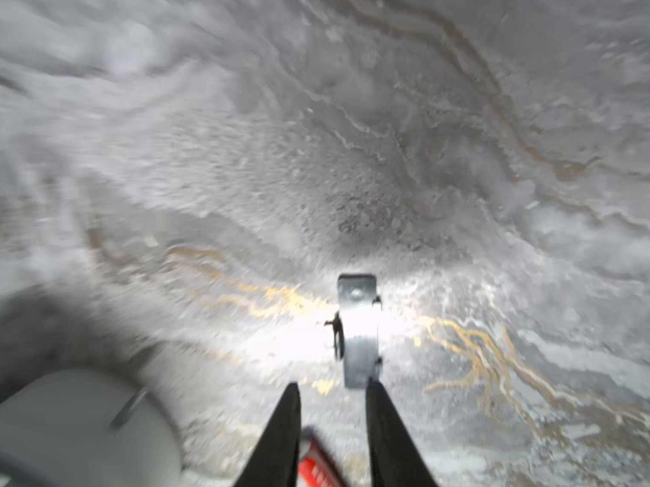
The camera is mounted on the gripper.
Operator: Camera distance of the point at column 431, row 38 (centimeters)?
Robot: 10.0 centimeters.
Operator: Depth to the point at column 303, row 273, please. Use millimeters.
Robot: 133 millimeters.
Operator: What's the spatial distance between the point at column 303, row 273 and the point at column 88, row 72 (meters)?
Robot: 0.118 meters.
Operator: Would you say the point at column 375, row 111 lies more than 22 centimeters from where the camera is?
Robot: No.
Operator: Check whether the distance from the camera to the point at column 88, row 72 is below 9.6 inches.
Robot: Yes.
